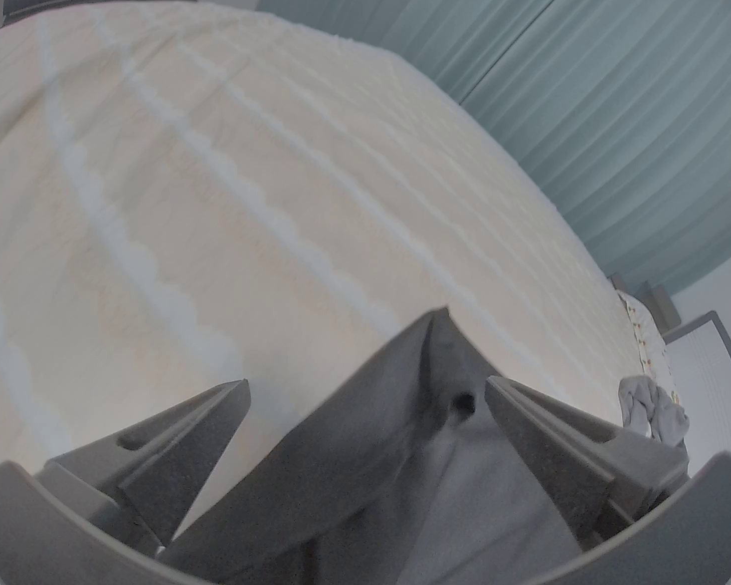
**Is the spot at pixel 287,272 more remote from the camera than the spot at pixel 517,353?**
No

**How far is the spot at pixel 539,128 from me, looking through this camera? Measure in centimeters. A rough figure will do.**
~91 cm

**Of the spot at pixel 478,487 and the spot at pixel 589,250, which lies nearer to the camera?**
The spot at pixel 478,487

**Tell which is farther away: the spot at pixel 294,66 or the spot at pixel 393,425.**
The spot at pixel 294,66

